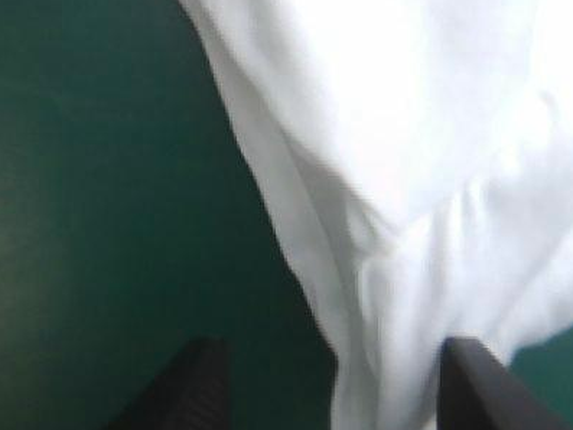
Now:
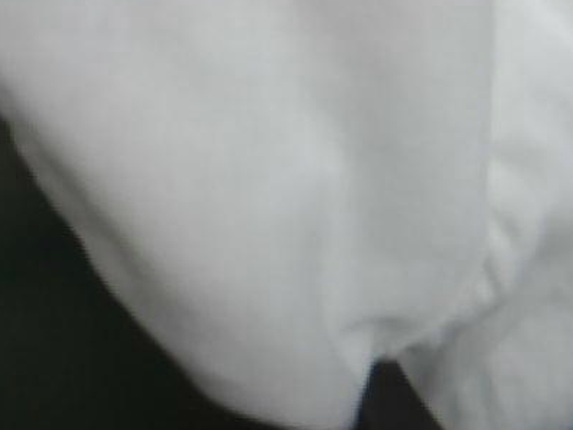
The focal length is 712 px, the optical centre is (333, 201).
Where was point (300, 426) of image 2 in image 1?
moved
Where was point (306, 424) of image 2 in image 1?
moved
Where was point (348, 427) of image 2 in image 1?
on the gripper
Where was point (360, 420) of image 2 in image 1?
on the gripper
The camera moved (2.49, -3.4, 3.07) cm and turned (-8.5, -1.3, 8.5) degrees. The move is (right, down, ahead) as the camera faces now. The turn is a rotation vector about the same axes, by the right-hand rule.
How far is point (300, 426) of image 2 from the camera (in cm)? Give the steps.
Match in image 1: it moved, so can't triangulate
Estimated depth ≈ 8.8 cm
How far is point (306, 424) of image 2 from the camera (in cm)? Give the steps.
Match in image 1: it moved, so can't triangulate
Estimated depth ≈ 8.9 cm
